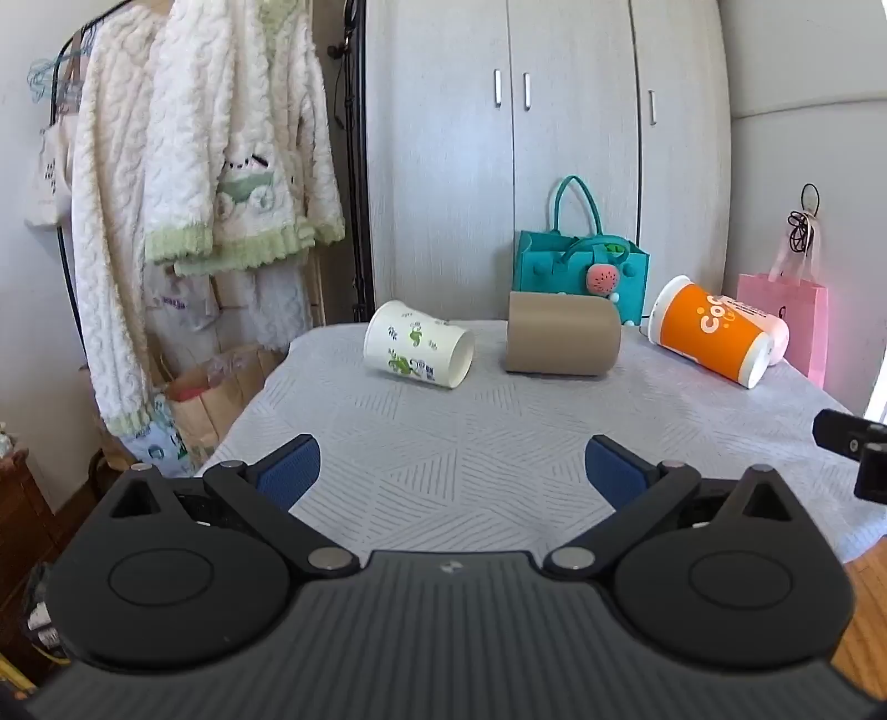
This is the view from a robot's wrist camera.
Q1. If a curtain were drawn across the photo starting from the right edge, would the teal bag at (580, 272) be hidden before the centre is?
A1. yes

Q2. To spot the orange cup at (713, 333) near the end of an edge-to-edge sweep of the photo, should the sweep begin at the right or left edge?
A2. left

Q3. If I put my fingers on the right side of the orange cup at (713, 333), from the camera's view, are they between the orange cup at (713, 333) and the white paper cup at (419, 345)?
A3. no

Q4. If you removed whichever of the tan cup at (561, 334) or the white paper cup at (419, 345) is further left in the image, which would remain?
A4. the tan cup

